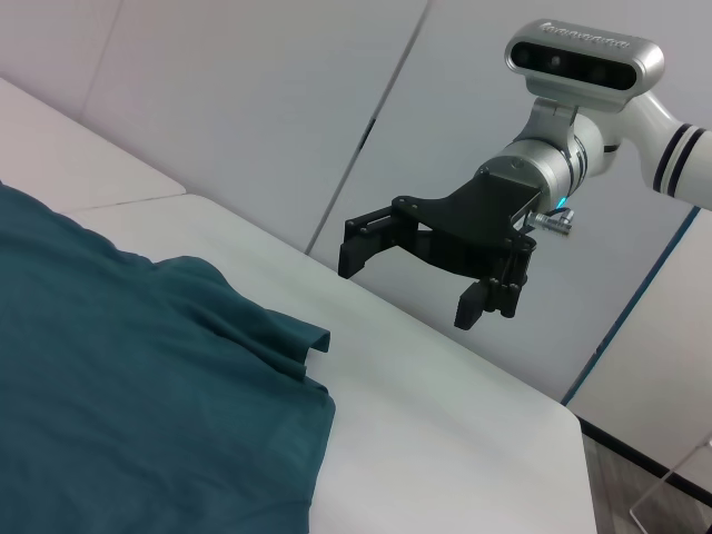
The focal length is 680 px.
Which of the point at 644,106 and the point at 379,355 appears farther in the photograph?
the point at 379,355

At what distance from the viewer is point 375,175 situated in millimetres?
838

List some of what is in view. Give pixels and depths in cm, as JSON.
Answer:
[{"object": "shirt", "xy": [135, 389], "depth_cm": 46.2}]

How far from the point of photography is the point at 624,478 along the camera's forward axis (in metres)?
2.373

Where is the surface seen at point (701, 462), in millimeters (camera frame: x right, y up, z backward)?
(1258, -686, -2439)

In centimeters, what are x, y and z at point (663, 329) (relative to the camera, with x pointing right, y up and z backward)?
(108.4, -20.6, -235.4)

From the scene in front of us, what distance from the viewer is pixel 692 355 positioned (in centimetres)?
234.6

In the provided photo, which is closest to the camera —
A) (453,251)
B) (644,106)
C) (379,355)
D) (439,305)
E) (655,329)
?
(453,251)

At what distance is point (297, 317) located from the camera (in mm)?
694

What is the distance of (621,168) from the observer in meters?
0.762

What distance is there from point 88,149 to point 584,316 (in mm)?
645

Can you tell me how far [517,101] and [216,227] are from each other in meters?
0.384

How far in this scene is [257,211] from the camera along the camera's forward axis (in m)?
0.898

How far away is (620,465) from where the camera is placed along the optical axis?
8.052ft

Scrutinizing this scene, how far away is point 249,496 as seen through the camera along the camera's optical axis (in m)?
0.414

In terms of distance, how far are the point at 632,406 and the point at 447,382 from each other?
78.44 inches

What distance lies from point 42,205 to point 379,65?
409 mm

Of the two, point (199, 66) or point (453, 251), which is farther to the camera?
point (199, 66)
